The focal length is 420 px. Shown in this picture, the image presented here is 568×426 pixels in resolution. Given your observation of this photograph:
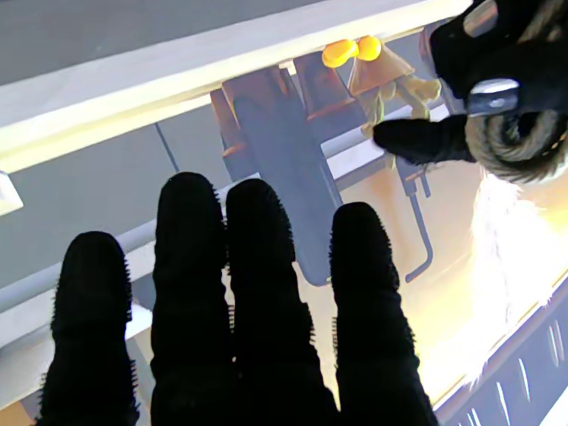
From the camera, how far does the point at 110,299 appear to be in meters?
0.101

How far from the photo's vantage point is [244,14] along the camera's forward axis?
464 millimetres

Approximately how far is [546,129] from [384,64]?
43.3cm

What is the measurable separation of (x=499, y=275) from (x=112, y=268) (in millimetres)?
662

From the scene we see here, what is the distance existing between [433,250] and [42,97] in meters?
0.494

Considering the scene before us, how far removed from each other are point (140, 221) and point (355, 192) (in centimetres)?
25.8

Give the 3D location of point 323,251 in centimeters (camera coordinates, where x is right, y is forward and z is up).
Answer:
(4.6, 49.0, -4.6)

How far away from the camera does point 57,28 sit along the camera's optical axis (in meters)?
0.376

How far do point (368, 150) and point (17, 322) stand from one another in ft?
1.372

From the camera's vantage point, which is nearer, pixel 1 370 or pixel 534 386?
pixel 1 370

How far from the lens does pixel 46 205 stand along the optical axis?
1.190 feet

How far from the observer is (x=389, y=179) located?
0.544 m

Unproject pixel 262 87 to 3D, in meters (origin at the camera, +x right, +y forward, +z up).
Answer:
(-0.024, 0.465, 0.138)

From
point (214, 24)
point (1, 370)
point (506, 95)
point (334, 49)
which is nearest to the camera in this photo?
point (506, 95)

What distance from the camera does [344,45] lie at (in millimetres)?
520

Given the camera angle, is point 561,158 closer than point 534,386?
Yes

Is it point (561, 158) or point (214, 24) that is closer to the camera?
point (561, 158)

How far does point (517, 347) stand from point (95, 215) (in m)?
0.648

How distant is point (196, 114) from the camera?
0.429m

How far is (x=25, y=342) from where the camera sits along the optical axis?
0.350 meters

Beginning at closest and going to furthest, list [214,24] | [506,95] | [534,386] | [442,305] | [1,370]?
[506,95] → [1,370] → [214,24] → [442,305] → [534,386]

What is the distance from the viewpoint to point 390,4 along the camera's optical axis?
56.2cm

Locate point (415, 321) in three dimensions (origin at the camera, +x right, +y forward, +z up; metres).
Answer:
(0.176, 0.556, -0.146)
